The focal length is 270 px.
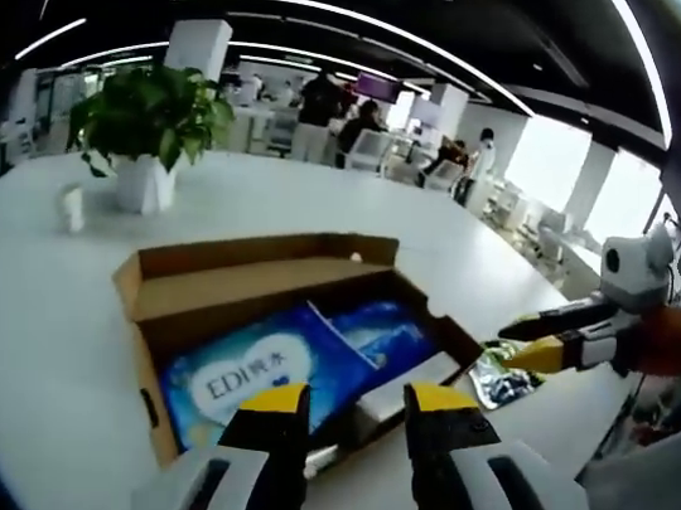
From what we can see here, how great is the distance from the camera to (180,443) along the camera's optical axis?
136 mm

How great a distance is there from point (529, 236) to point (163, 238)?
15.202 feet

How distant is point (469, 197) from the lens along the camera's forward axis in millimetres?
3722

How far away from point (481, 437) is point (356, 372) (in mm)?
165

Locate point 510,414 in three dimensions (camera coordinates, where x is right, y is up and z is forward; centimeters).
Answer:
(22.4, -21.3, 25.6)

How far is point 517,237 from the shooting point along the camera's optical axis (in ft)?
12.496

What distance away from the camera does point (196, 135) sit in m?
0.417

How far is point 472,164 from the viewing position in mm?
3200

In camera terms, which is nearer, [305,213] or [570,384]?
[570,384]

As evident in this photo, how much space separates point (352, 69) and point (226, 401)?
22.528 feet

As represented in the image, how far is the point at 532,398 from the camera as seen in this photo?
0.283 m

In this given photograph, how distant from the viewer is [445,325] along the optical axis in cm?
27.0

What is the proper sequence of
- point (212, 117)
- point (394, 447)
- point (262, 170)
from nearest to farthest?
point (394, 447)
point (212, 117)
point (262, 170)

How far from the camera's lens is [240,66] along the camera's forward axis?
15.748 ft

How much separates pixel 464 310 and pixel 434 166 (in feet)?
9.784

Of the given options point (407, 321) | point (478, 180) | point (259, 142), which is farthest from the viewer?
point (478, 180)

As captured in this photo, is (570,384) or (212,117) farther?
(212,117)

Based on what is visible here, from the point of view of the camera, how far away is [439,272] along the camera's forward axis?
54.5 cm

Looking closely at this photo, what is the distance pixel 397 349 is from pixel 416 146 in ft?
13.265

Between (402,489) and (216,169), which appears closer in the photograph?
(402,489)

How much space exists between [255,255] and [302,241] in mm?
78

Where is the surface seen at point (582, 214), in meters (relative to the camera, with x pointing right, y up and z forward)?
(4.264, 0.804, 3.272)

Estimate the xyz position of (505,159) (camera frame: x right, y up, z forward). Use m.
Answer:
(3.547, 2.163, 4.787)
